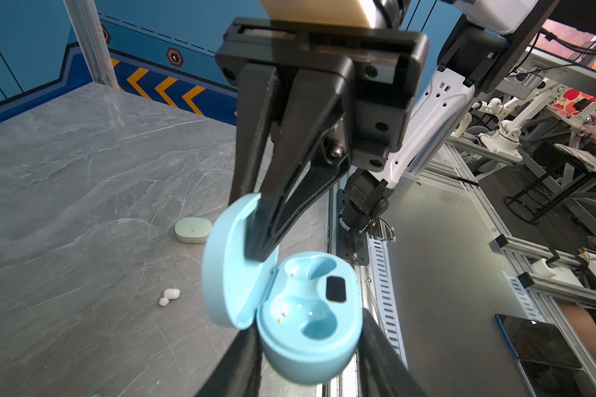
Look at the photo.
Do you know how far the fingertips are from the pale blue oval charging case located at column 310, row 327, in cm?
1.3 cm from the fingertips.

